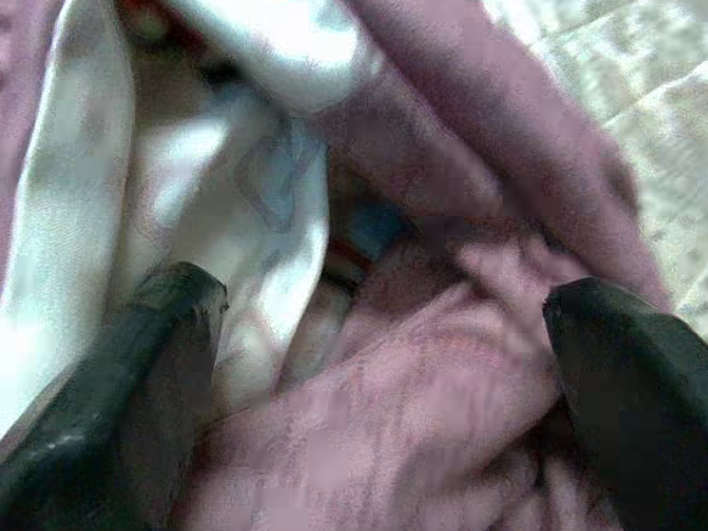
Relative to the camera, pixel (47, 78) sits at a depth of 79 millimeters.
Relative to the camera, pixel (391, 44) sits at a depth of 93 millimeters.
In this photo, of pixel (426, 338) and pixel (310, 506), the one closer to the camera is pixel (310, 506).
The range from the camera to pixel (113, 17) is 87 millimeters.
